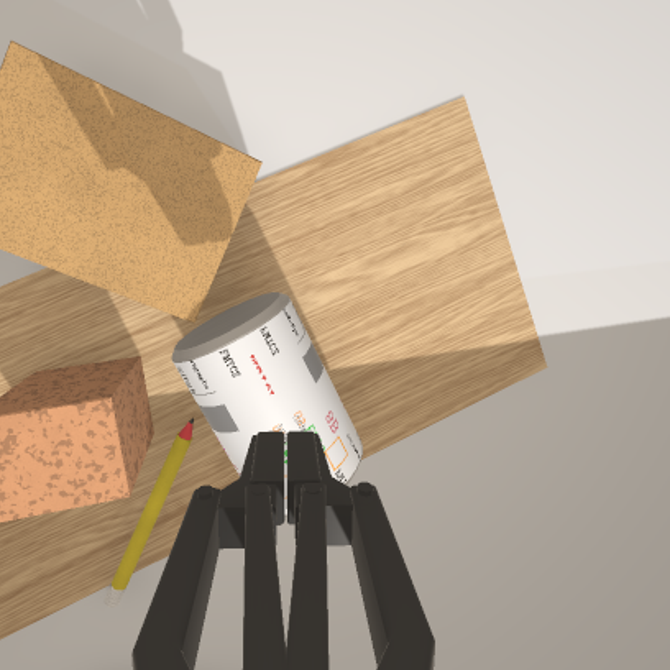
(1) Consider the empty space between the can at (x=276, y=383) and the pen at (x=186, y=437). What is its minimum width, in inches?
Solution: around 1.0 inches
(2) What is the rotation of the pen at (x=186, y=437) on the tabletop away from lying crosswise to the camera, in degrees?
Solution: around 65°
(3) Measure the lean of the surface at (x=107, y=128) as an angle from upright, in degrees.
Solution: around 90°
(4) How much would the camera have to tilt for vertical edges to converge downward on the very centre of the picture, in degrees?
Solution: around 20°
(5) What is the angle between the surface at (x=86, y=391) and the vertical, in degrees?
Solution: around 0°
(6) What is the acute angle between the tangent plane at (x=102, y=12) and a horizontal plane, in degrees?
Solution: around 0°
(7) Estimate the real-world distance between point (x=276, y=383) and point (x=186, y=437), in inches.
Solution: around 3.9 inches
